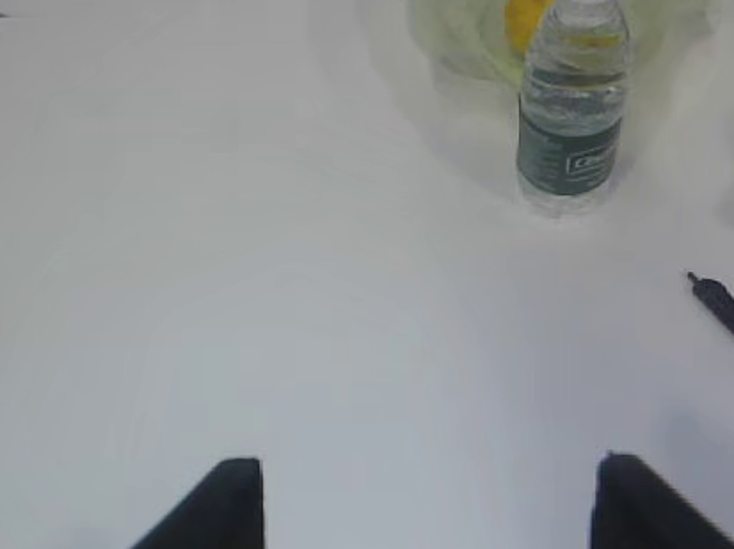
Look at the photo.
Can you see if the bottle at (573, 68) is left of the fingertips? no
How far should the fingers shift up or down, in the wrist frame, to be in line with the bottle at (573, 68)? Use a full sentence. In the wrist view, the vertical jog that puts the tool tip in line with the bottle at (573, 68) is 17 mm up.
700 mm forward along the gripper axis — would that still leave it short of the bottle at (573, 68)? no
